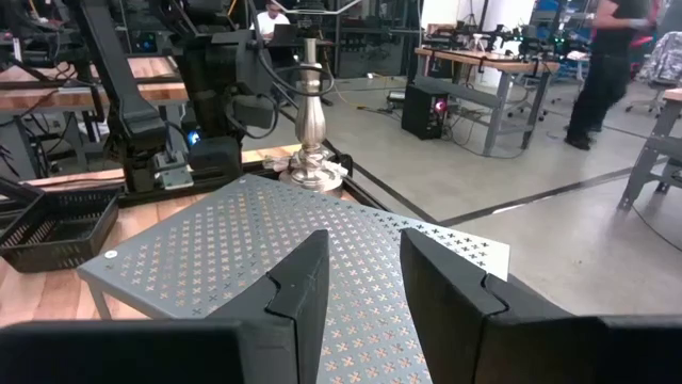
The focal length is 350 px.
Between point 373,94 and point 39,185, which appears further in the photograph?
point 373,94

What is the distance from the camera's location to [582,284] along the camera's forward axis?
1.752 meters

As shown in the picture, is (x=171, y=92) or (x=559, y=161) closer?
(x=171, y=92)

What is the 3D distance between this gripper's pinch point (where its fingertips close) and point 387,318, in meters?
0.166

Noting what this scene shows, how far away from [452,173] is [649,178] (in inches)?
52.63

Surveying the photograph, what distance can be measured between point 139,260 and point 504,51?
3.873 m

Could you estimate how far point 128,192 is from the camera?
0.617 m

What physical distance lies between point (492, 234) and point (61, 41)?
232.0 cm

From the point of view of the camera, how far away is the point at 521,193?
2583 millimetres

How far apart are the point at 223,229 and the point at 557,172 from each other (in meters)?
3.294

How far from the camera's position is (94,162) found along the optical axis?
7.646ft

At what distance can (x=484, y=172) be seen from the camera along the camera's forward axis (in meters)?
2.908

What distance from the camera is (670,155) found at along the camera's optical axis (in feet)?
7.059

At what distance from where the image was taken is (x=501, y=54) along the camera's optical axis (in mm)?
3315

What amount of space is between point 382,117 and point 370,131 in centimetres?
58.2

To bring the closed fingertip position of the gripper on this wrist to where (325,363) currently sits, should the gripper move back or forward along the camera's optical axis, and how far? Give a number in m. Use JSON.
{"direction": "forward", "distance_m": 0.111}

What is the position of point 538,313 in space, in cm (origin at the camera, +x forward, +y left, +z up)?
(6.0, -3.5, -2.2)

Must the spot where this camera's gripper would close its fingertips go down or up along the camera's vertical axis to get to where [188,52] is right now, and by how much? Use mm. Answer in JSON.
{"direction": "up", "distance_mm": 191}

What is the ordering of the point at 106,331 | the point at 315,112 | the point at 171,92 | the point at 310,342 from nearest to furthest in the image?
1. the point at 106,331
2. the point at 310,342
3. the point at 315,112
4. the point at 171,92

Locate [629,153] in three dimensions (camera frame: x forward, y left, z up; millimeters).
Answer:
(3390, -2871, 362)

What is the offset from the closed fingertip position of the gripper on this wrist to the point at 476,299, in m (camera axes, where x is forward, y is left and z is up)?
(-0.044, -0.015, -0.002)

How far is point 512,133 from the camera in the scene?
356.5 cm

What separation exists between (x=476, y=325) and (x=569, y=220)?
8.791 feet

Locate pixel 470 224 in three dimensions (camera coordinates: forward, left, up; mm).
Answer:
(2200, -833, -221)

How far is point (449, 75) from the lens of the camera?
12.077 feet

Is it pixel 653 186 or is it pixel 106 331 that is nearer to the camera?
pixel 106 331

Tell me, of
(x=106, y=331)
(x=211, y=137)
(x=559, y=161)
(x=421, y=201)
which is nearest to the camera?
(x=106, y=331)
